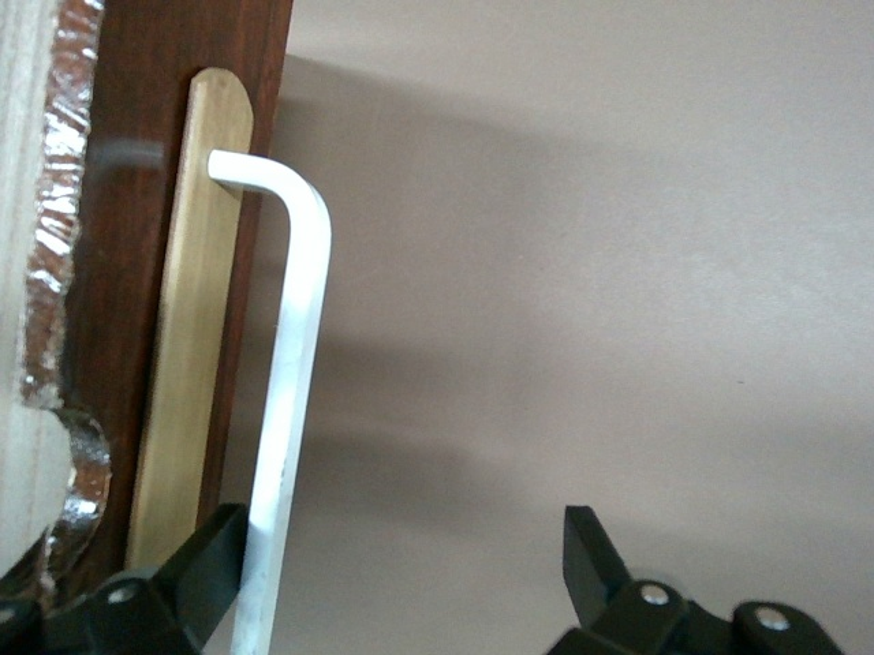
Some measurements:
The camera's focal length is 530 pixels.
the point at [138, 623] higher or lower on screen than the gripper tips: lower
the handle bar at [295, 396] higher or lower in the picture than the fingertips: higher
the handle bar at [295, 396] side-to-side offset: 3 cm left
